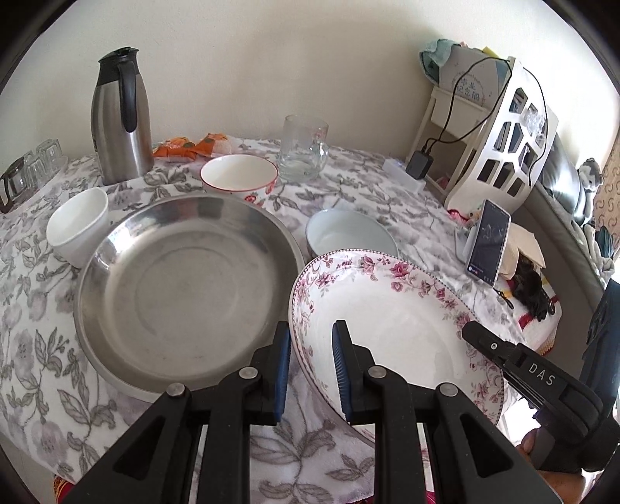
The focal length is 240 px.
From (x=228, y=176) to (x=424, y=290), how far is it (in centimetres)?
32.2

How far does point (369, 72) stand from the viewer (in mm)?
473

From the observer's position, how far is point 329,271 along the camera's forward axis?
0.18 m

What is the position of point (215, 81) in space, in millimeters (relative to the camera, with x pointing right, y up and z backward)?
(-230, 455, -419)

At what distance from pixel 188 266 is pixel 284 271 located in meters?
0.10

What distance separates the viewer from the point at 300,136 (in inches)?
14.18

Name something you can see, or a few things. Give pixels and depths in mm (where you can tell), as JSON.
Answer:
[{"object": "white cup-bowl", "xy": [78, 225]}, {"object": "large steel plate", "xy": [186, 287], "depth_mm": 215}, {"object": "white rack", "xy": [504, 140]}, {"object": "propped phone", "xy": [489, 242], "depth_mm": 349}, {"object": "glass mug", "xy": [304, 149]}, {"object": "strawberry bowl", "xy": [240, 176], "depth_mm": 354}]

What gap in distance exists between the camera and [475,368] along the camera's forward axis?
150 mm

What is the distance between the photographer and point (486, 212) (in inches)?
13.93

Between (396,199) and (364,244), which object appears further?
(396,199)

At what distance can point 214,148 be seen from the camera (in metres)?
0.41

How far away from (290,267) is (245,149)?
0.40 metres

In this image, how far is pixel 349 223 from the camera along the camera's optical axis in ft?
1.02

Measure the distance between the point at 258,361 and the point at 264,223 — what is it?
0.614 ft

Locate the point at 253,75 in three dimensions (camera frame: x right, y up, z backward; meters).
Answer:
(-0.137, 0.471, -0.433)

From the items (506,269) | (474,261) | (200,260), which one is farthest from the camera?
(506,269)

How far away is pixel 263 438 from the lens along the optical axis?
0.16 metres

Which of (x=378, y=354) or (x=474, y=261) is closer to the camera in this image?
(x=378, y=354)
